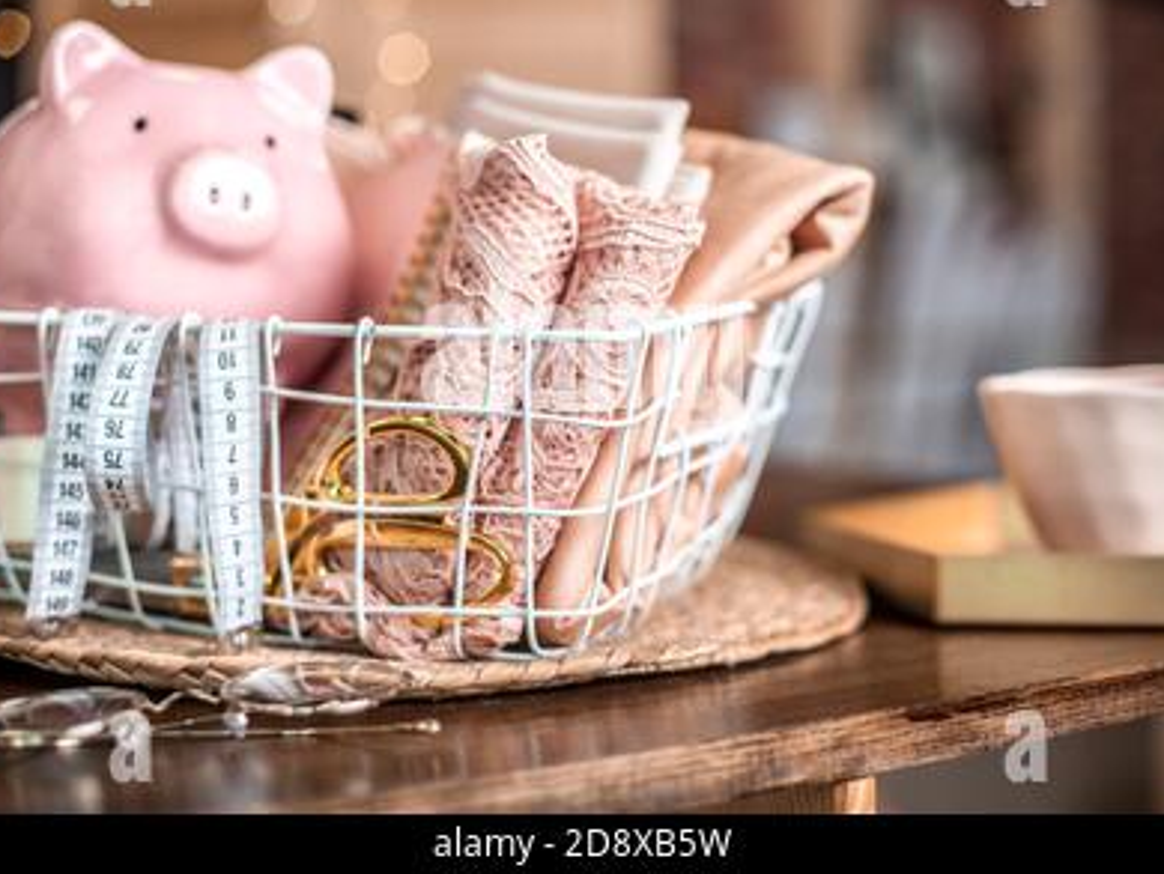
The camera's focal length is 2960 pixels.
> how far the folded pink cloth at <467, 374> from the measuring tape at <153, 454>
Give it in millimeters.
124
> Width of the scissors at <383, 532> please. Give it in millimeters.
74
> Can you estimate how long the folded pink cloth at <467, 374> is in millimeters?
181
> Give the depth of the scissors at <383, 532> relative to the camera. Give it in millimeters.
988
